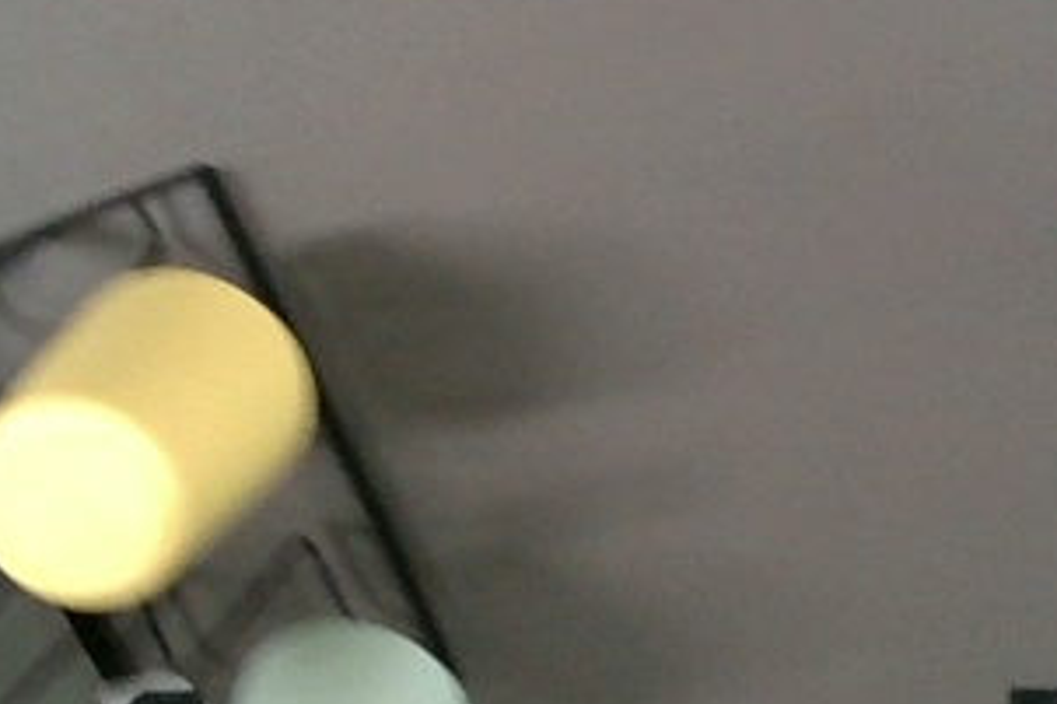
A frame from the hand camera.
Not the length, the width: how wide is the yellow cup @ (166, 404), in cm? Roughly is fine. Around 7 centimeters, I'd say.
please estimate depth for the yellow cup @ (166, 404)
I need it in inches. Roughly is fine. The yellow cup @ (166, 404) sits about 14 inches away.
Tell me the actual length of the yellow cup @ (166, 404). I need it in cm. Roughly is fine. Roughly 10 centimeters.
